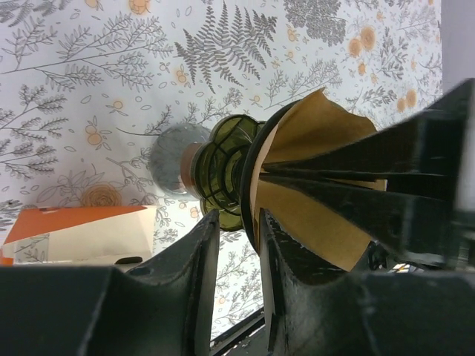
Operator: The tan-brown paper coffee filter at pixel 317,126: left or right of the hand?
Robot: right
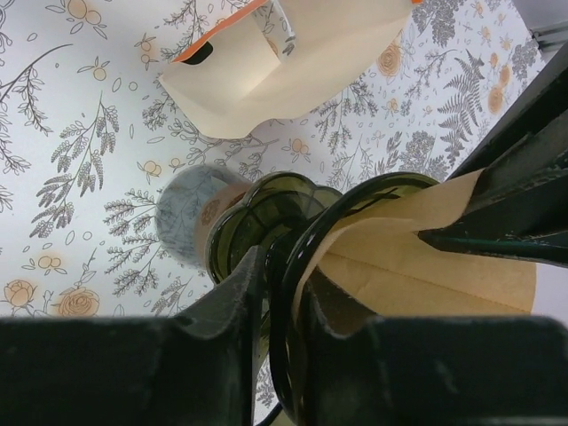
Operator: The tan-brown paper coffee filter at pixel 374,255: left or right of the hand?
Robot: right
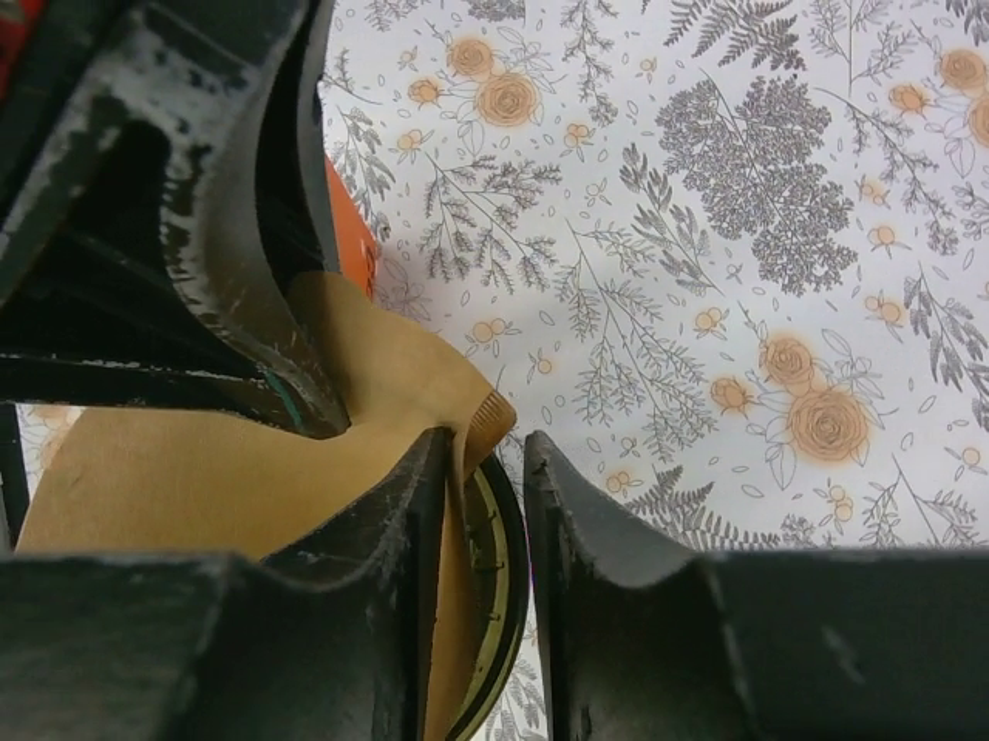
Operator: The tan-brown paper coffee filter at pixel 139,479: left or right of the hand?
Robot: left
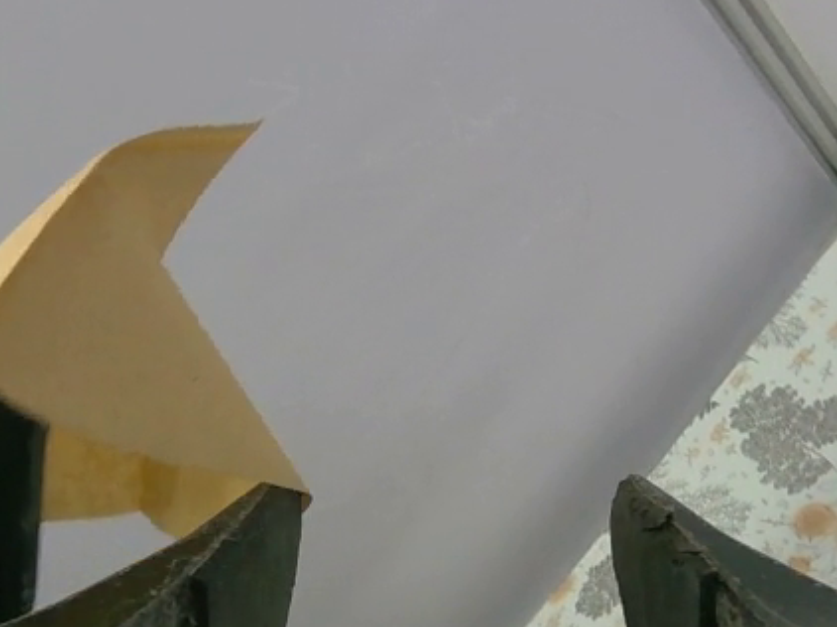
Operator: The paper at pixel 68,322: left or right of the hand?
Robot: left
